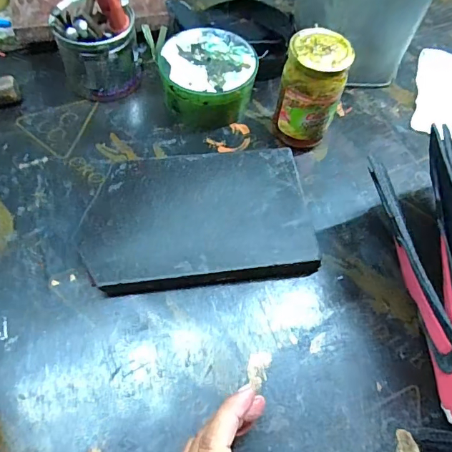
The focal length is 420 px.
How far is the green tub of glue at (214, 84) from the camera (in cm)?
47.1
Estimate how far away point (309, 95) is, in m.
0.40
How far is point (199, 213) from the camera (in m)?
0.39
